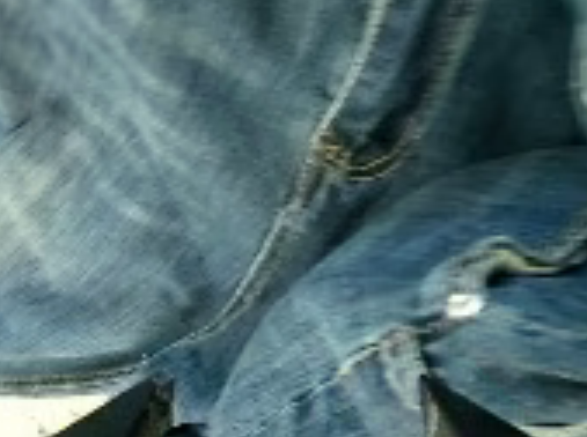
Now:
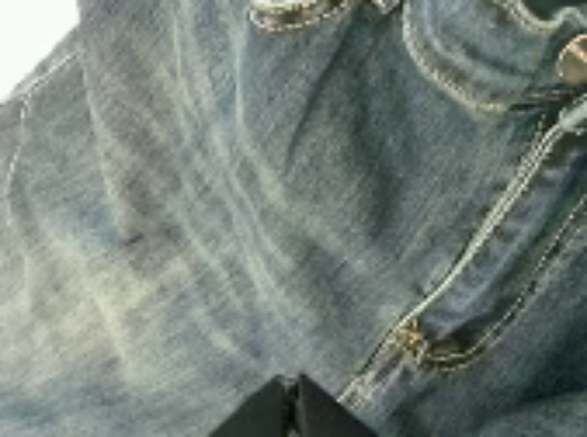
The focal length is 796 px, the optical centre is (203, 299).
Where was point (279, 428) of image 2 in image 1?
on the gripper
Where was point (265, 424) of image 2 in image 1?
on the gripper
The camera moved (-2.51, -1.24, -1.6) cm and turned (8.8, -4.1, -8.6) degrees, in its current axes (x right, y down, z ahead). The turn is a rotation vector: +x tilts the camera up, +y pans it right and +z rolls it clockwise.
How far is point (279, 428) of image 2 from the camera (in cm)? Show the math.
Same point in image 1: it moves with the camera, so can't triangulate
Depth ≈ 13.7 cm
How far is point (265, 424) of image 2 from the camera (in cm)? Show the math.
Same point in image 1: it moves with the camera, so can't triangulate
Depth ≈ 13.7 cm
